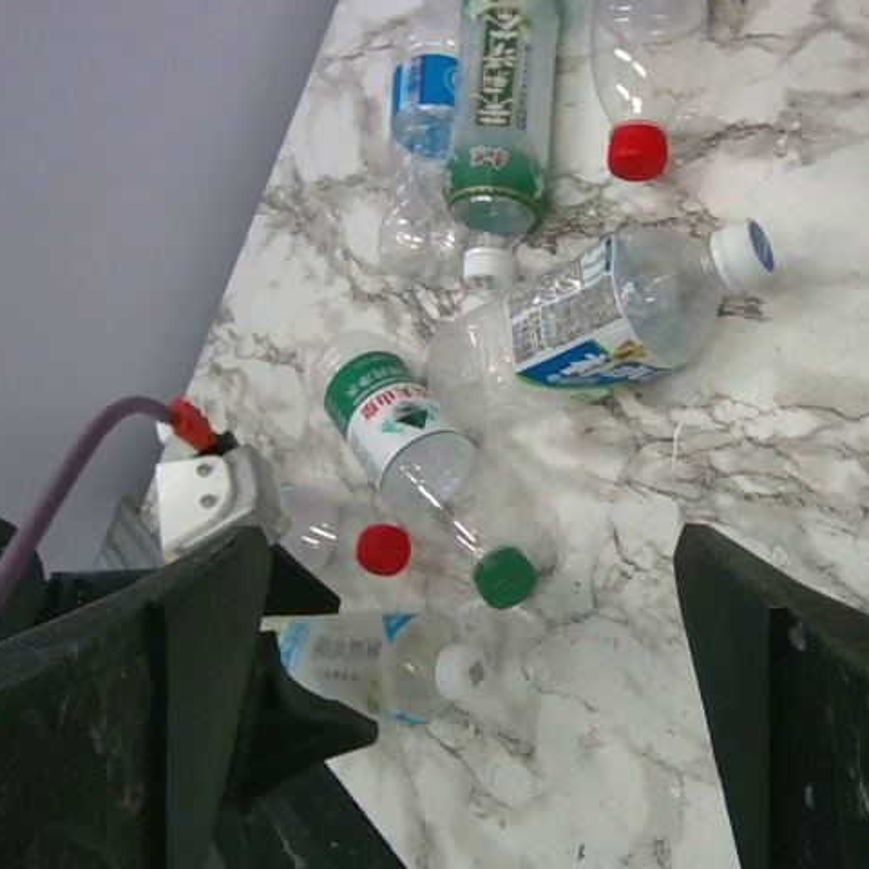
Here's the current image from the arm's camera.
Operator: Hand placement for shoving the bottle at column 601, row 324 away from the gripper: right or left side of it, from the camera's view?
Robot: left
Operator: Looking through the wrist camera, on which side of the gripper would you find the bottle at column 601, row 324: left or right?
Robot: right
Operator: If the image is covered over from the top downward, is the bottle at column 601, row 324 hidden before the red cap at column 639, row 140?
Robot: no
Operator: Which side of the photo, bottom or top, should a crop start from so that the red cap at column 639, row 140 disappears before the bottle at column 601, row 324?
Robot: top
